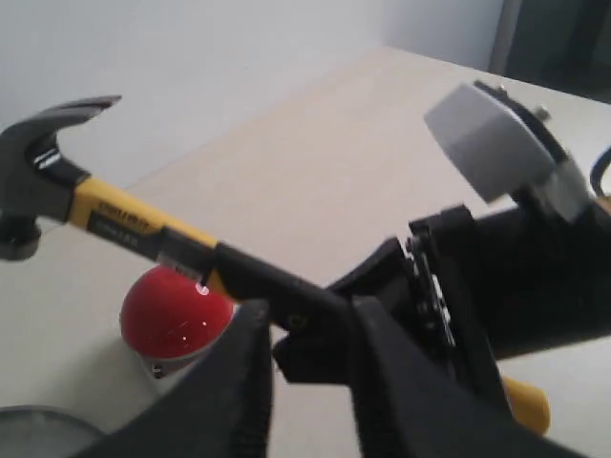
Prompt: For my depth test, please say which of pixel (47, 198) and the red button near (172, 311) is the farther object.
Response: The red button near (172, 311)

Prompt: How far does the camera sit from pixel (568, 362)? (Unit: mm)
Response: 388 millimetres

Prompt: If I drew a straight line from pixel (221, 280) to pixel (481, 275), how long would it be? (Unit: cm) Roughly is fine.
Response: 12 centimetres

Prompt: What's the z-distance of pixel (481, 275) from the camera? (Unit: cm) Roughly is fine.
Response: 22 centimetres

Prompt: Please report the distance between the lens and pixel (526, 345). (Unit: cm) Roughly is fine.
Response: 21 centimetres

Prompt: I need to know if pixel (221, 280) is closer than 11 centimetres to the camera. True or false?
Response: False

